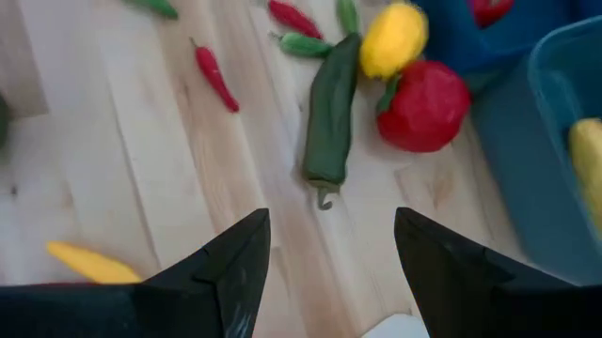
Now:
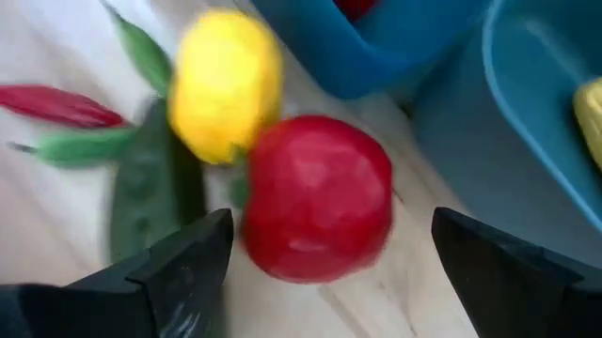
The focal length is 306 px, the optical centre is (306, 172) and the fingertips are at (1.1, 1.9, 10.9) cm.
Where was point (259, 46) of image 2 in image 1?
[421, 24]
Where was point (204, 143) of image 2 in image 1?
[376, 62]
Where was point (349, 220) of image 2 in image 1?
[441, 121]
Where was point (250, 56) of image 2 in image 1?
[416, 28]
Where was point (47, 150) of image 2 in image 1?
[287, 40]
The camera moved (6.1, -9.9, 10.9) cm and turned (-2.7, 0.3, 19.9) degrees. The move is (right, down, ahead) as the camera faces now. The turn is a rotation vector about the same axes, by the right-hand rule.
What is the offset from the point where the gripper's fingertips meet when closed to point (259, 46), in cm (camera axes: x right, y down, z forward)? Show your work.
In image 1: (421, 24)
Lens distortion: small
Corrected for the turn = (421, 24) rotated by (2.7, -0.3, -19.9) degrees = (361, -25)
Shift in x = 361 - 259 = 102 px
Pixels from centre = 361 - 306 = 55 px
Depth = (focal length * move right - pixels from centre * move ahead) / shift = (306 * 6.1 - 55 * 10.9) / 102 = (1866.6 - 599.5) / 102 = 1267.1 / 102 = 12.4 cm
Right of the camera = (x - centre x) * depth / focal length = (259 - 306) * 12.4 / 306 = -1.9 cm
Down from the camera = (y - centre y) * depth / focal length = (46 - 172) * 12.4 / 306 = -5.1 cm
Offset = (right, down, depth) - fingertips = (-1.9, -5.1, 12.4) - (1.1, 1.9, 10.9) = (-3.0, -7.0, 1.5) cm
Between the fingers? no
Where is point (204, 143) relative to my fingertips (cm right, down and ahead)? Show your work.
In image 1: (376, 62)
Lens distortion: small
Corrected for the turn = (376, 62) rotated by (2.7, -0.3, -19.9) degrees = (331, 28)
Shift in x = 331 - 204 = 127 px
Pixels from centre = 331 - 306 = 25 px
Depth = (focal length * move right - pixels from centre * move ahead) / shift = (306 * 6.1 - 25 * 10.9) / 127 = (1866.6 - 272.5) / 127 = 1594.1 / 127 = 12.6 cm
Right of the camera = (x - centre x) * depth / focal length = (204 - 306) * 12.6 / 306 = -4.2 cm
Down from the camera = (y - centre y) * depth / focal length = (143 - 172) * 12.6 / 306 = -1.2 cm
Offset = (right, down, depth) - fingertips = (-4.2, -1.2, 12.6) - (1.1, 1.9, 10.9) = (-5.3, -3.1, 1.7) cm
Between the fingers? no
